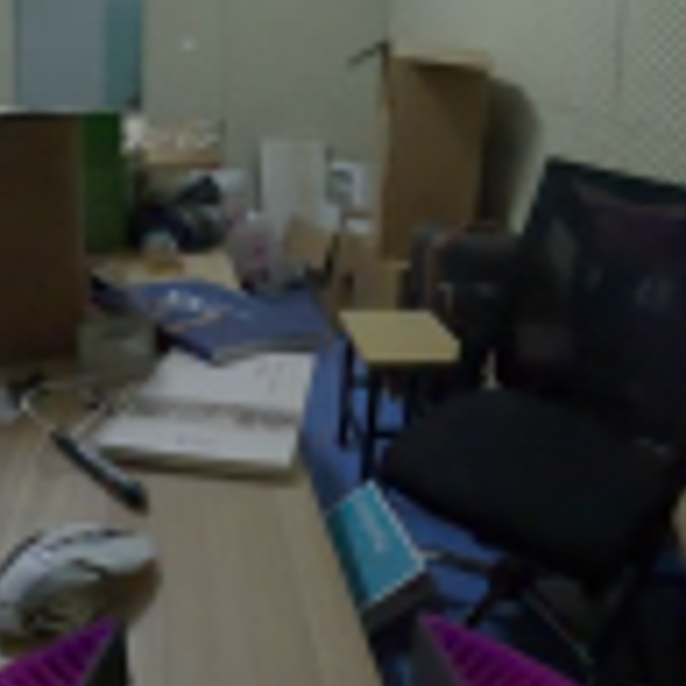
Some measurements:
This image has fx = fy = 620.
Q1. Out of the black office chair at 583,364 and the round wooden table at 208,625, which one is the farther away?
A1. black office chair

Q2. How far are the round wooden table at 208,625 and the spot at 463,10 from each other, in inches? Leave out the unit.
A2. 114.0

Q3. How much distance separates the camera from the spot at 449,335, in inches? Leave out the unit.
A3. 69.4

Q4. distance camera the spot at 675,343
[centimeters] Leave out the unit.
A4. 118.7

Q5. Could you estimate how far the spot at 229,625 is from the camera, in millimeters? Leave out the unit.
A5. 353

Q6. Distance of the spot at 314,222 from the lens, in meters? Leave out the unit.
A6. 3.139

